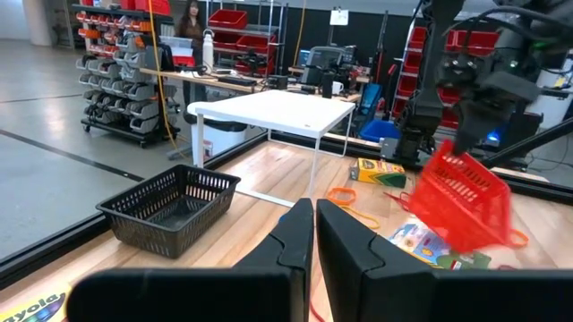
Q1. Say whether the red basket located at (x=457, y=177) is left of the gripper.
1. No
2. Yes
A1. 1

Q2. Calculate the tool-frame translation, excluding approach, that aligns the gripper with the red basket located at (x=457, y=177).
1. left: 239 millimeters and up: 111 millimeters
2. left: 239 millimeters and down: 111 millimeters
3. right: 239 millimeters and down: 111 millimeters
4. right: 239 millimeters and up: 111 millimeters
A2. 3

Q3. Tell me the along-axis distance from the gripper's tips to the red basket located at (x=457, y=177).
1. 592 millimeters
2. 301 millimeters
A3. 2

